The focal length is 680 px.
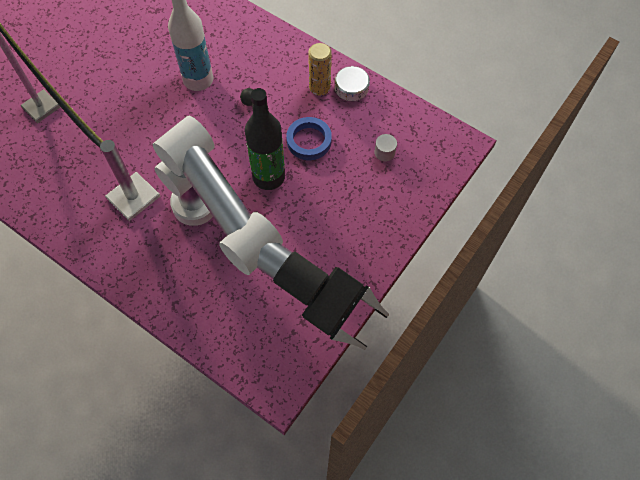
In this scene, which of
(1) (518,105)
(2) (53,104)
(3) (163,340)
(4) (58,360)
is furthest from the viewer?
(1) (518,105)

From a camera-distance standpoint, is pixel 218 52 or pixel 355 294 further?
pixel 218 52

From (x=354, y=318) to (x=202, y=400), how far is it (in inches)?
34.93

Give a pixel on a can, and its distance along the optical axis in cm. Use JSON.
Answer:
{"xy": [320, 69], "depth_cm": 156.7}

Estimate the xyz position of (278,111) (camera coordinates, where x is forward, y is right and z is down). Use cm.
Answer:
(163.9, -10.1, -31.2)

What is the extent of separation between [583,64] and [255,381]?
202.9cm

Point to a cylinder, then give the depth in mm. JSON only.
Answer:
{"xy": [385, 147], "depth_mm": 1547}

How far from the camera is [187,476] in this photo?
6.593ft

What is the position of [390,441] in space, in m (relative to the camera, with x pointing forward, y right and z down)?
(2.055, 0.214, 0.613)

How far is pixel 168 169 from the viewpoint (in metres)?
1.337

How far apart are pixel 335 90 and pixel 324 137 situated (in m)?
0.135

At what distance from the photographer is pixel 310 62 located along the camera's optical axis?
5.128 feet

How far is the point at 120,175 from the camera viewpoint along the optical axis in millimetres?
1419

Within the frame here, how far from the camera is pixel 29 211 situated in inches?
59.76

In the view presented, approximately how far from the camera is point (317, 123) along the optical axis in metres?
1.595

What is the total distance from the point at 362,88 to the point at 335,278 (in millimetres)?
621

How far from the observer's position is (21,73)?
4.972 feet

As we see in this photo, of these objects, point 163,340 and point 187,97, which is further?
point 187,97

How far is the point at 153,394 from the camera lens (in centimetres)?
211.4
